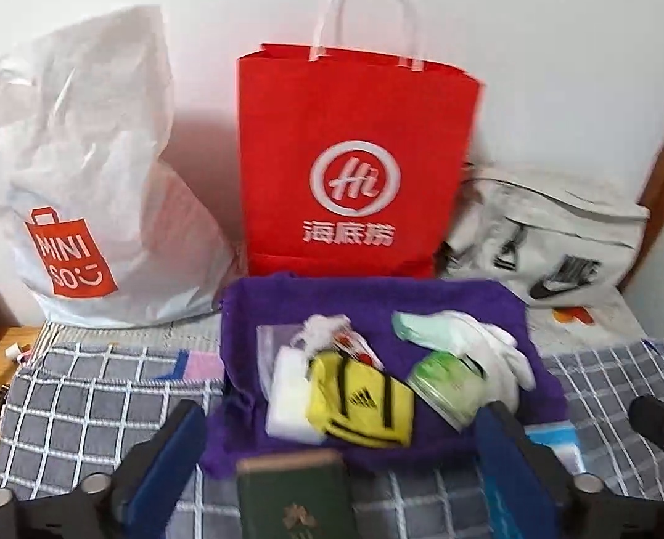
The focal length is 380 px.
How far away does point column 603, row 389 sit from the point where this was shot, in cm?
38.5 cm
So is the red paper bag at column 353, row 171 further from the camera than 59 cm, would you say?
no
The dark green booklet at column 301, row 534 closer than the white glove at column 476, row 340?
yes
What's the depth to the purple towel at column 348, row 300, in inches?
17.1 in
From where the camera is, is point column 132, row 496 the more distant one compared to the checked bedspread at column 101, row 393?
no
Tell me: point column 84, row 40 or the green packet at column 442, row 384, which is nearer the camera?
point column 84, row 40
